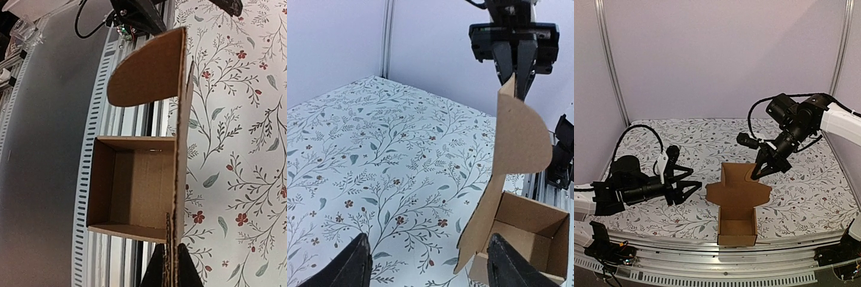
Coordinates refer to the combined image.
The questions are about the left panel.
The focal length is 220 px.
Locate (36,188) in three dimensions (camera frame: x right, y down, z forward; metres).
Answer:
(-0.246, 0.102, 0.453)

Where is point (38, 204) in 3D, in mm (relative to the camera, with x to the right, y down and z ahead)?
(-237, 135, 438)

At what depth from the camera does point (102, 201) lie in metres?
0.266

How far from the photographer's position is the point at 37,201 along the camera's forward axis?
0.441 m

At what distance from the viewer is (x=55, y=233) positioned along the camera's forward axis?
398 millimetres

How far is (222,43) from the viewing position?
0.362 metres

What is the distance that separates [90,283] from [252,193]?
0.322m

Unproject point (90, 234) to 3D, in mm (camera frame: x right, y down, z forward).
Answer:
(-99, 164, 363)

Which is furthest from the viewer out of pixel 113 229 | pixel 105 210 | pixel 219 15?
pixel 219 15

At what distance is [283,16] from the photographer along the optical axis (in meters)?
0.323

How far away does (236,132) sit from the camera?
309 millimetres

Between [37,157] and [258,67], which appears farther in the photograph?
[37,157]

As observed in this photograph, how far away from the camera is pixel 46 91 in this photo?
0.535m

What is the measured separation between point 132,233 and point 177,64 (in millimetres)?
177

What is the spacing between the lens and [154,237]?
0.712 feet

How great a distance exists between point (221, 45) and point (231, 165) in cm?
22.8

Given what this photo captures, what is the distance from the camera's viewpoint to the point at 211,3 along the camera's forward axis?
40.1cm

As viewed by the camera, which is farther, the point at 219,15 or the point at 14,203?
the point at 14,203

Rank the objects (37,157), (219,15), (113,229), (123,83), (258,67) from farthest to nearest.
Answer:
(37,157) > (219,15) > (258,67) > (113,229) > (123,83)

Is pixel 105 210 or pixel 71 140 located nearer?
pixel 105 210

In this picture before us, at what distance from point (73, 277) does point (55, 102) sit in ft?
1.291

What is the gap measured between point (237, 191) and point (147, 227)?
0.451ft

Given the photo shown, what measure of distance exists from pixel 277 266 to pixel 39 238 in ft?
1.497
